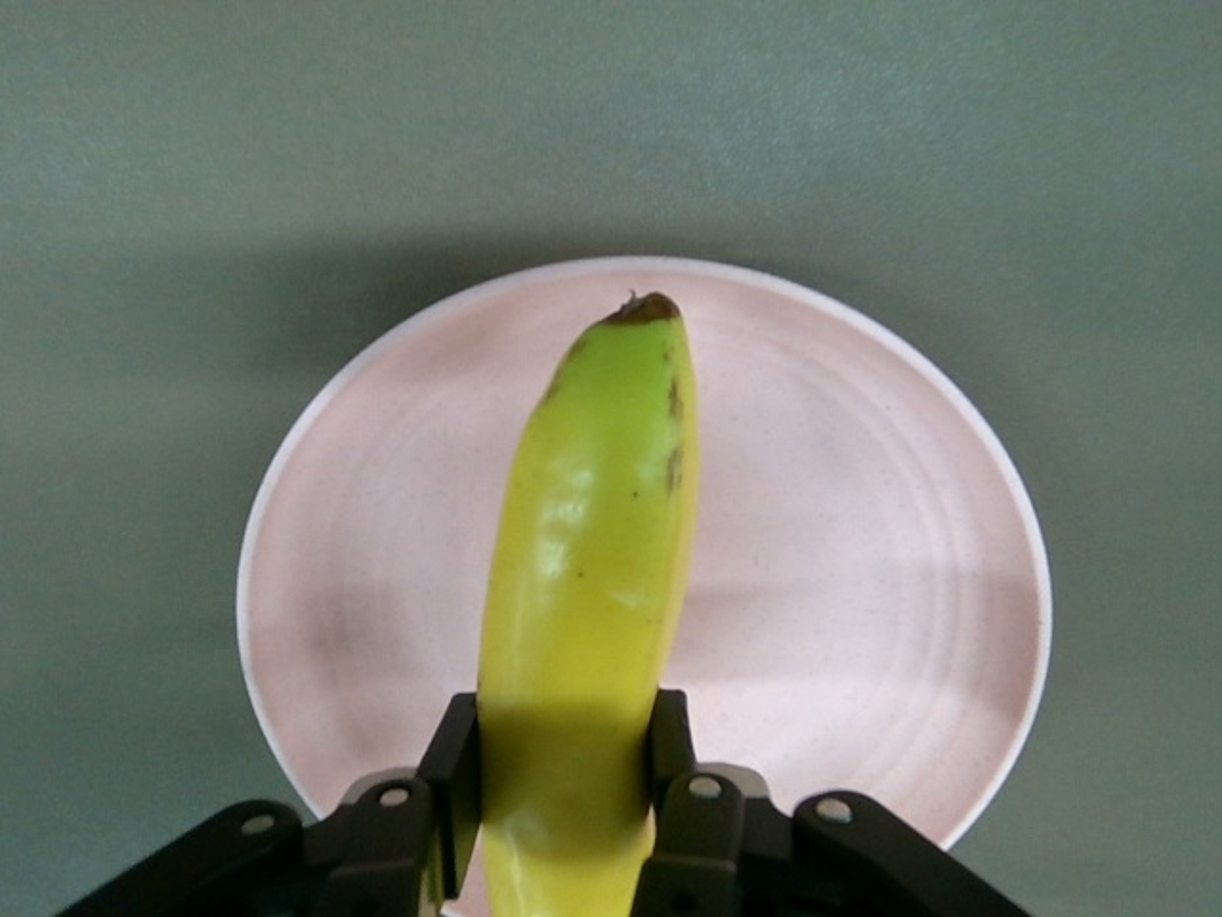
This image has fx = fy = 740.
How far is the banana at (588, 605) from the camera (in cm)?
13.1
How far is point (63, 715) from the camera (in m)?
0.225
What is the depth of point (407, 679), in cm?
20.4
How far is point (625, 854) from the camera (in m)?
0.135
